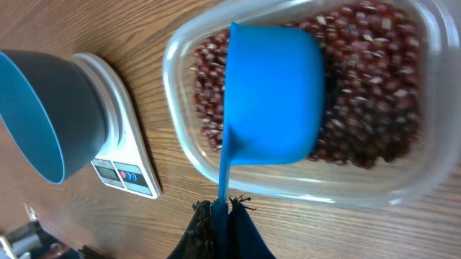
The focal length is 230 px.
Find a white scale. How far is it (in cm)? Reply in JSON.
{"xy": [122, 165], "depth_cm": 34.9}
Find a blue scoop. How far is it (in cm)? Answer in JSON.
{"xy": [274, 93], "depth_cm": 10.9}
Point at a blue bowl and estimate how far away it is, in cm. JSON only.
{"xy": [52, 114], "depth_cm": 22.5}
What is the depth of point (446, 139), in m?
0.092
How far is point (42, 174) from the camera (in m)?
0.312
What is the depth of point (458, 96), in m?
0.088
